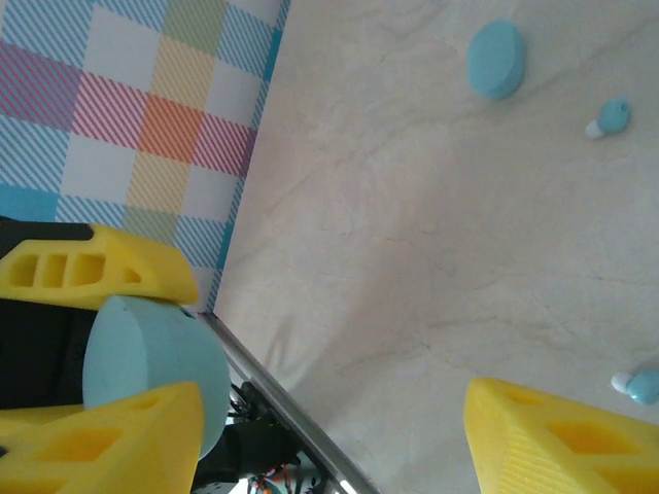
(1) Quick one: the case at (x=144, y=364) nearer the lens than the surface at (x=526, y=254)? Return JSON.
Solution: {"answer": true}
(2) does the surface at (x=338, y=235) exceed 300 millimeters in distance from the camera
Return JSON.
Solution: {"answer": true}
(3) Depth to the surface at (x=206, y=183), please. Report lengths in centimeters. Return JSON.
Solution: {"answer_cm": 69.5}
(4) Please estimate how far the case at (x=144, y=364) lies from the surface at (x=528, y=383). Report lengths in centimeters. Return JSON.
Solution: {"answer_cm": 28.3}
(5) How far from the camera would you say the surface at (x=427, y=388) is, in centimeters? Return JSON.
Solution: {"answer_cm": 35.7}
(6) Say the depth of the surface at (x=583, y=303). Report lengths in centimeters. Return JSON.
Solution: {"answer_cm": 27.1}
